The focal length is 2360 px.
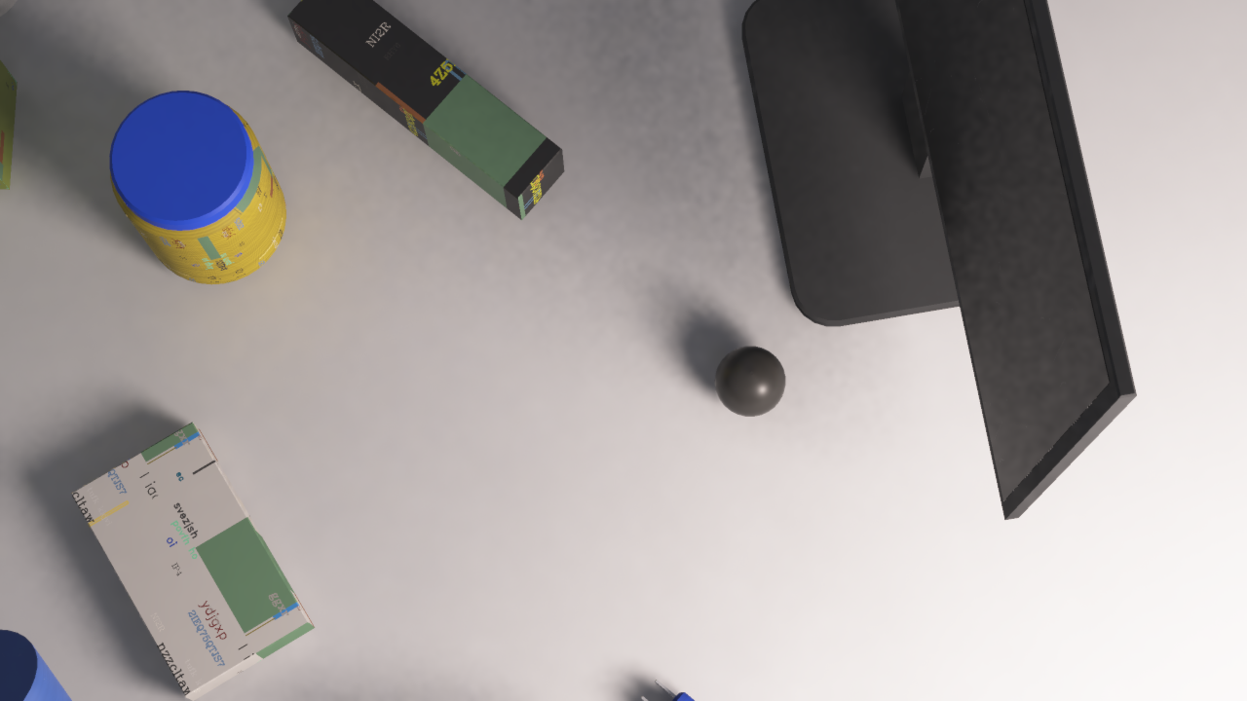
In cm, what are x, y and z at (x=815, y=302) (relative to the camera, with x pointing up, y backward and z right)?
(2.9, -144.3, 11.8)

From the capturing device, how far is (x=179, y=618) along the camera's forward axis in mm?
1384

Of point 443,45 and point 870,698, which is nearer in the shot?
point 870,698

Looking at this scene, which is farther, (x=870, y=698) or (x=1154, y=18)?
(x=1154, y=18)

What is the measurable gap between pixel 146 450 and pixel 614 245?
31.0cm

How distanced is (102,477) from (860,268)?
474mm

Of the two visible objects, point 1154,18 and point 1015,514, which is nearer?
point 1015,514

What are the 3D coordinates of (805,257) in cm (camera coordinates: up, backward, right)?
(5.7, -145.0, 11.2)

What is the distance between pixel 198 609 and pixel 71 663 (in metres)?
0.088

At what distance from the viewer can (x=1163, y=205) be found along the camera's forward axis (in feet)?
4.811

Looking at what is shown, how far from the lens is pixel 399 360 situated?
144.6cm

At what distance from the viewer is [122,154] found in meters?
1.347

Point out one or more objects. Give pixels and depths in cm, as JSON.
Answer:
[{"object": "jar", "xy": [197, 187], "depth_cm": 134.2}]

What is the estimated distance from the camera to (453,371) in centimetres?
144.4

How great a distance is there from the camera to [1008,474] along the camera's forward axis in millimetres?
1275

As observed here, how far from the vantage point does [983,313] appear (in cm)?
127.0

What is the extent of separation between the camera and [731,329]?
4.756ft

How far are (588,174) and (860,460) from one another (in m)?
0.245
